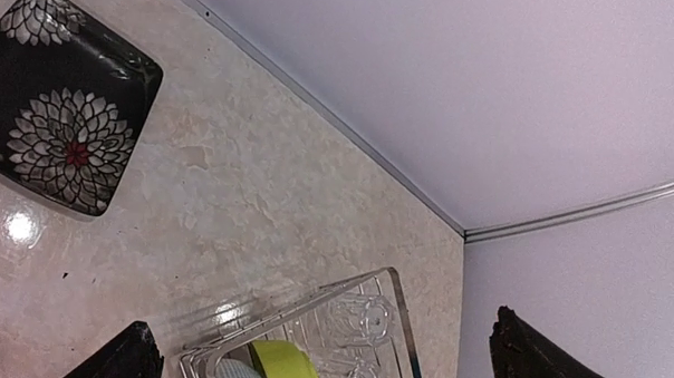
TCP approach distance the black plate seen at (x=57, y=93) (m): 0.264
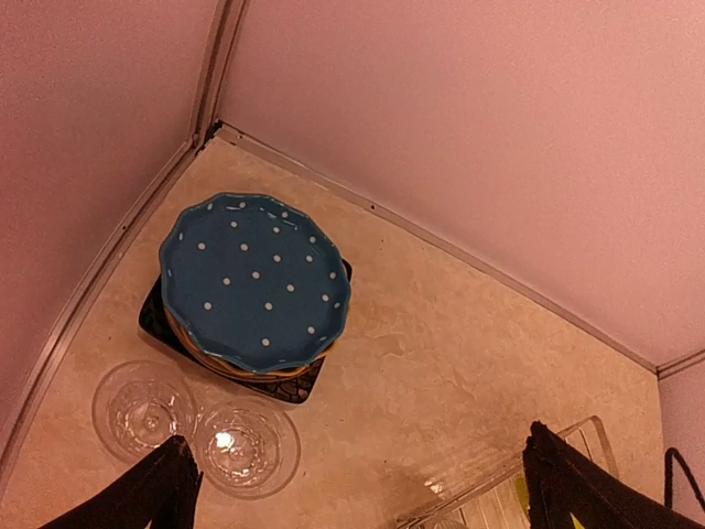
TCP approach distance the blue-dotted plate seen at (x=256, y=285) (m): 0.269
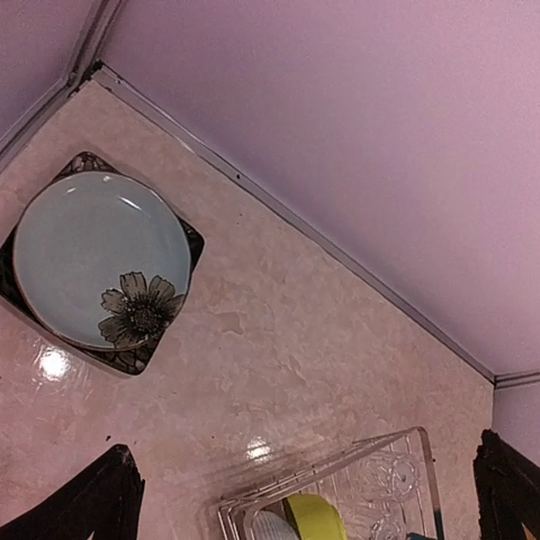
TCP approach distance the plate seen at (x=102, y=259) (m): 0.290
